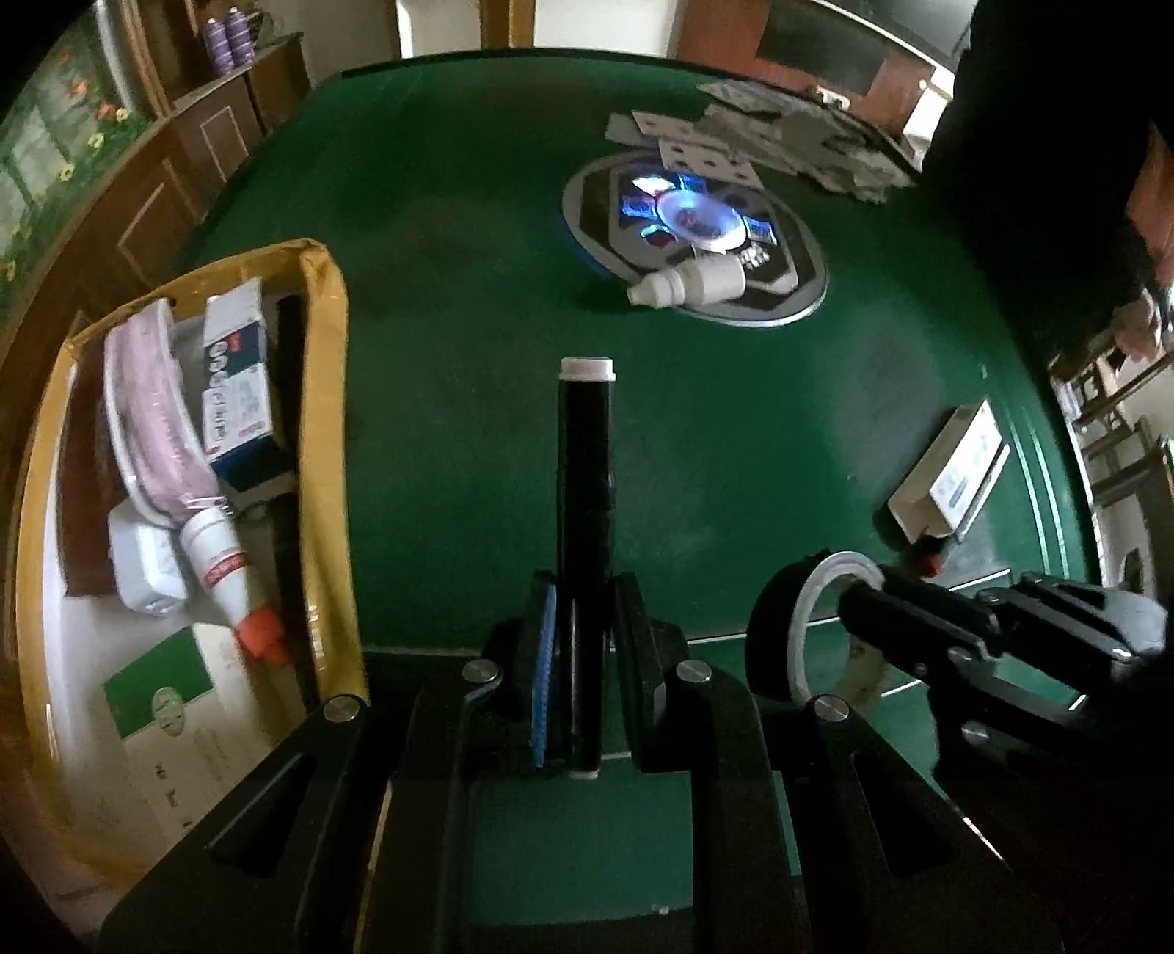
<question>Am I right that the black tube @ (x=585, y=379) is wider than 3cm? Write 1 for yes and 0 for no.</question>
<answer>0</answer>
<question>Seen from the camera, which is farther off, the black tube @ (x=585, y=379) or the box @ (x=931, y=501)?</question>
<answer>box</answer>
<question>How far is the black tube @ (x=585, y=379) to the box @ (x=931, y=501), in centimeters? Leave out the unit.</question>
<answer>21.8</answer>
